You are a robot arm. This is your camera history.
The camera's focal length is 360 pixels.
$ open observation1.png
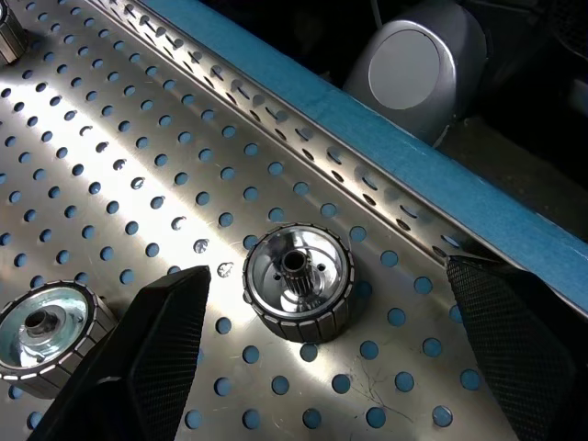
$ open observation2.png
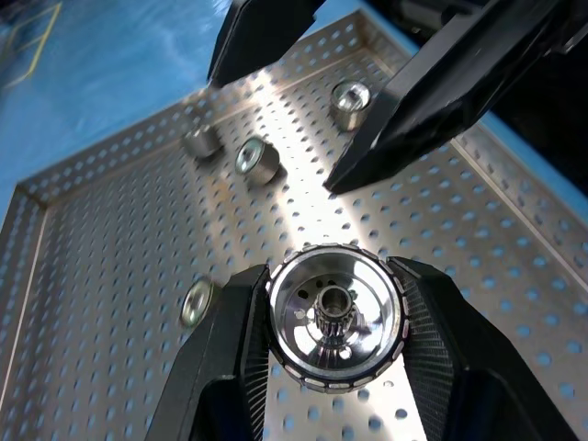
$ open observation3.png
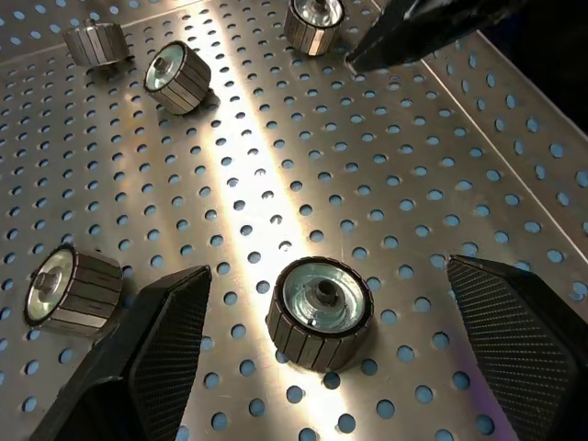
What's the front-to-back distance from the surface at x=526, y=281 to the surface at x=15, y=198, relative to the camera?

With the surface at x=526, y=281 set to zero depth, the surface at x=15, y=198 sits at 12.9 centimeters.

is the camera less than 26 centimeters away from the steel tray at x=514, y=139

Yes

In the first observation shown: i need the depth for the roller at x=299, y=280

From the lens, the roller at x=299, y=280 is about 11.6 centimeters away.

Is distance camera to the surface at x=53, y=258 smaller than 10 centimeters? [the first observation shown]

No

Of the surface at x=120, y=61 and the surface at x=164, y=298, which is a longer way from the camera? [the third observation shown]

When the surface at x=120, y=61 and the surface at x=164, y=298 are compared by camera distance, the farther is the surface at x=120, y=61.

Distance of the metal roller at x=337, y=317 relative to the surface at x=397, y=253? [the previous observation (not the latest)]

The direct distance between the surface at x=397, y=253 and the metal roller at x=337, y=317 works out to 15.6 centimeters.

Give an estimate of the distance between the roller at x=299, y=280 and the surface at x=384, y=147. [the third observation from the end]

The Euclidean distance from the roller at x=299, y=280 to the surface at x=384, y=147 measures 5.7 centimeters.

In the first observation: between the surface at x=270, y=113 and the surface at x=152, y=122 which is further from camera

Checking the surface at x=270, y=113 against the surface at x=152, y=122, the farther from the camera turns out to be the surface at x=152, y=122.

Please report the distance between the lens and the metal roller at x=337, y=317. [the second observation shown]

The z-distance from the camera to the metal roller at x=337, y=317 is 8.6 centimeters.

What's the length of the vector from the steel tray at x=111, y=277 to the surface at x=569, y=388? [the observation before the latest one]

A string stretched from the steel tray at x=111, y=277 to the surface at x=569, y=388 would measure 32.1 centimeters.

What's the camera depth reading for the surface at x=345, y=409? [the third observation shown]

The distance from the camera to the surface at x=345, y=409 comes out to 13.4 centimeters.

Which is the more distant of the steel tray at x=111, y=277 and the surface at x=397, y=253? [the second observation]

Depth comparison of the steel tray at x=111, y=277 and the surface at x=397, y=253: the farther is the steel tray at x=111, y=277.

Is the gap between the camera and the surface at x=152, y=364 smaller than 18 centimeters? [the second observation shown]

No

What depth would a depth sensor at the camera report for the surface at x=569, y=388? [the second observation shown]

Seen from the camera, the surface at x=569, y=388 lies at a depth of 16.7 centimeters.

